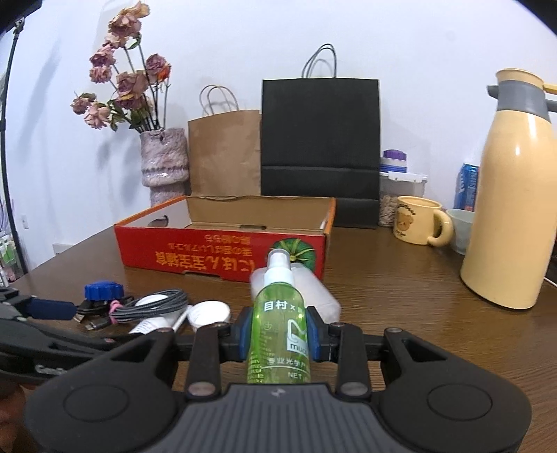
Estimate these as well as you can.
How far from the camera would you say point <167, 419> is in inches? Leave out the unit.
1.7
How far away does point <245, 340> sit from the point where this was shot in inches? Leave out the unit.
3.9
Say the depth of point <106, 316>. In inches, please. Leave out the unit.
9.8
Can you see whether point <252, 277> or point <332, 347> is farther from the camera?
point <252, 277>
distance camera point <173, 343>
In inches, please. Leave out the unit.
3.3
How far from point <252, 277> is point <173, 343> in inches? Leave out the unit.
7.3
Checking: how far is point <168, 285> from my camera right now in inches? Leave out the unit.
12.8
